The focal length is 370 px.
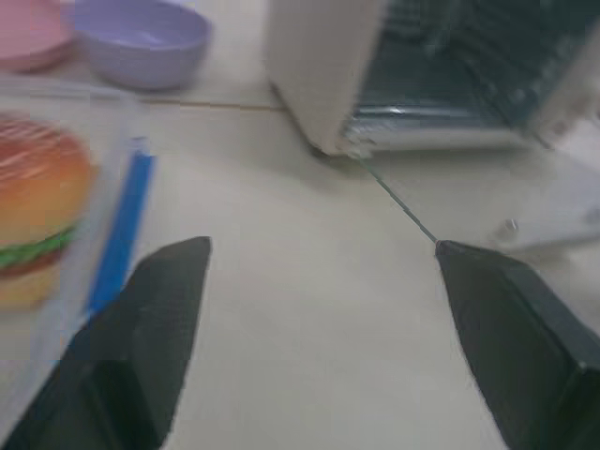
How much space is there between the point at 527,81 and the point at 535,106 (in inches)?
1.06

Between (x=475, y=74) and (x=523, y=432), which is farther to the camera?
(x=475, y=74)

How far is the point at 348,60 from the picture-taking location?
0.810 feet

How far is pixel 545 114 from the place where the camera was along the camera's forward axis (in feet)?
1.155

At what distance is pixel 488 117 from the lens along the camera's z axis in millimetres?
366

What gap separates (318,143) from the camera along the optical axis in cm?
30.2

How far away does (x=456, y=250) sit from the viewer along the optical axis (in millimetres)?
92

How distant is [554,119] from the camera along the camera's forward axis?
0.358 metres

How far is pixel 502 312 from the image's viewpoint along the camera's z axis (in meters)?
0.070

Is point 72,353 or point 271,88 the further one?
point 271,88

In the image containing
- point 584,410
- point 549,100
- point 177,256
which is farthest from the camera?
point 549,100

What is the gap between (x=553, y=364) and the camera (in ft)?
0.197

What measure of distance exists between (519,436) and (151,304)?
70mm

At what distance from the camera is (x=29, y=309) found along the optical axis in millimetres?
175

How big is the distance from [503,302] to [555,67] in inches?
14.06

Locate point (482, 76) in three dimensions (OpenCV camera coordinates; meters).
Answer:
(0.201, -0.166, 0.403)

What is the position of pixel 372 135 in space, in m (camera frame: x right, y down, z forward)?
(0.059, -0.074, 0.300)

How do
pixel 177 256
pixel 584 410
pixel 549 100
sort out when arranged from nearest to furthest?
pixel 584 410, pixel 177 256, pixel 549 100

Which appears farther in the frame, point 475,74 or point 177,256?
point 475,74

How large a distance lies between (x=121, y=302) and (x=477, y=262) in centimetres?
7.2

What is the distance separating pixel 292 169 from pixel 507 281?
0.229 meters

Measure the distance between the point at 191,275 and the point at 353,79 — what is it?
21.2cm

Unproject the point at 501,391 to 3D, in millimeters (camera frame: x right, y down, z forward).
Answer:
(39, 32, 71)
